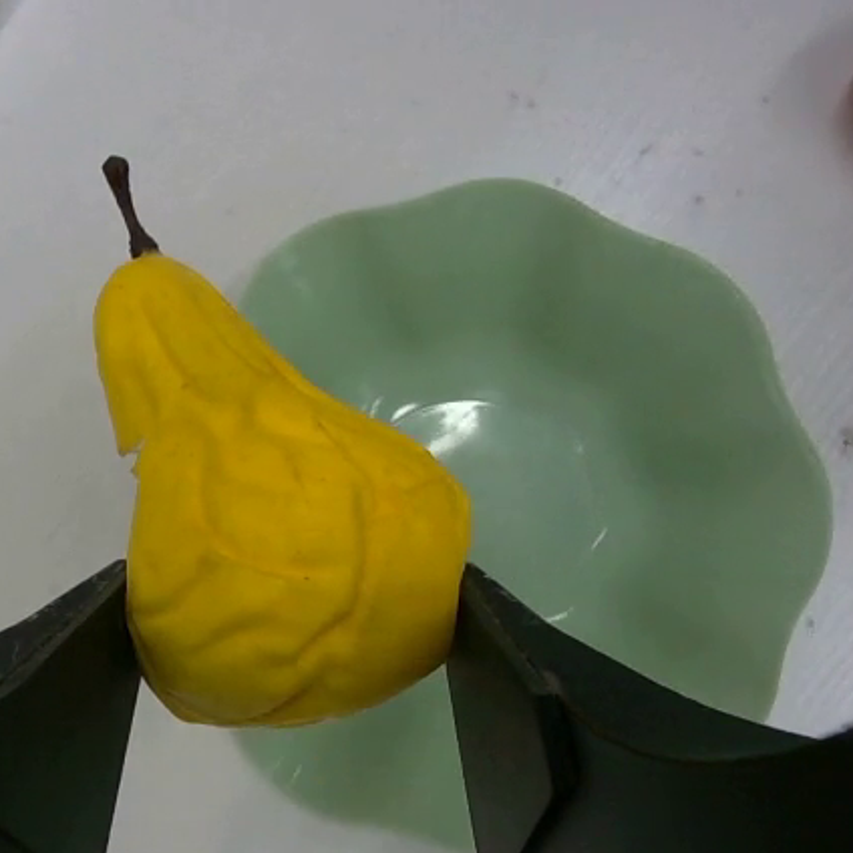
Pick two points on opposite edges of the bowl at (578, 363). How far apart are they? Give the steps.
Actual size ≈ 18.4 cm
Edge pixels: (400, 203), (793, 628)
Size in the image = √((793 − 400)² + (628 − 203)²) = 579 px
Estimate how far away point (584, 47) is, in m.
0.313
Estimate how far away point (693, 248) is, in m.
0.301
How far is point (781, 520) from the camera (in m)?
0.250
